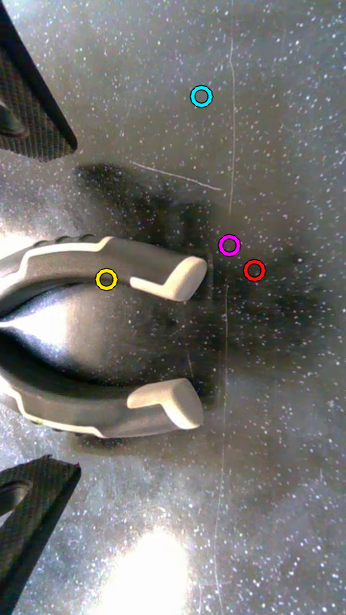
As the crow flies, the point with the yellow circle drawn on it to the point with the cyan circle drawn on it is 0.059 m.
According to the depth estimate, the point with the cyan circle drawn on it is 0.089 m from the camera.
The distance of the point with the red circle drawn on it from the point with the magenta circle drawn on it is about 0.010 m.
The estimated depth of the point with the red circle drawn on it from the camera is 0.085 m.
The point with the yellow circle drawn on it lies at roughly 0.086 m from the camera.
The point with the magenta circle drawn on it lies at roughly 0.087 m from the camera.
